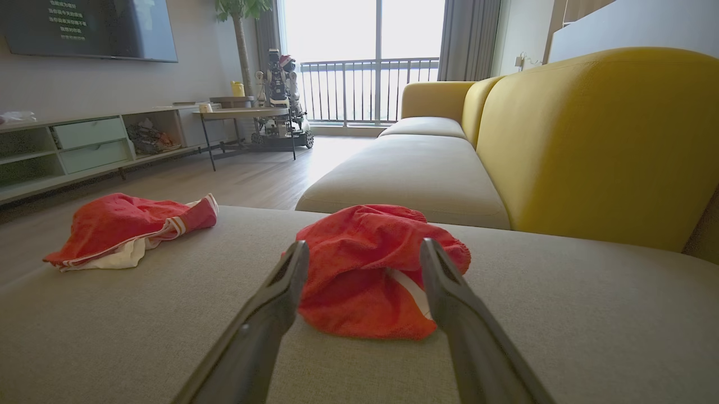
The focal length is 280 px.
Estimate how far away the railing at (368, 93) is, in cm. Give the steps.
Real size: about 77.6 cm
Endpoints: (367, 60), (370, 123)
Size in the image = sqrt((370 - 367)^2 + (123 - 60)^2) = 63 px
Depth = focal length * real size / size in the image = 280 * 77.6 / 63 = 344.9 cm
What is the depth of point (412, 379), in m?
0.222
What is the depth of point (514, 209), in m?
0.663
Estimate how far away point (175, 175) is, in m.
2.203
